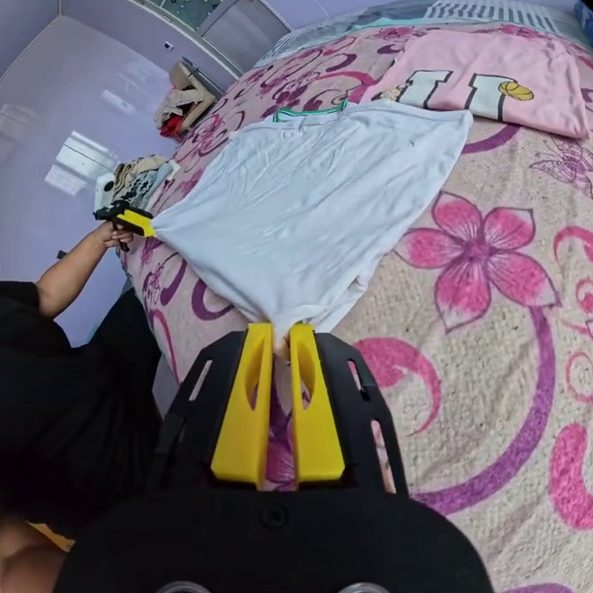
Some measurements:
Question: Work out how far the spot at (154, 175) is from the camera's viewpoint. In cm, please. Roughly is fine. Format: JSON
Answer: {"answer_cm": 75}

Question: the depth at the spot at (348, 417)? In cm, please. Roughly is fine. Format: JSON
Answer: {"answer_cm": 7}

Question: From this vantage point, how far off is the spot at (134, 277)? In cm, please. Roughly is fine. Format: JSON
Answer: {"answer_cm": 65}

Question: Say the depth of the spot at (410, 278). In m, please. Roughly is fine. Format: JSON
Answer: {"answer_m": 0.19}

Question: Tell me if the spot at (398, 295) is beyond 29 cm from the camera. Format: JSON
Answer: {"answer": false}

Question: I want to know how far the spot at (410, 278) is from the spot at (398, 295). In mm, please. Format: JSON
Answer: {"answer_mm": 18}

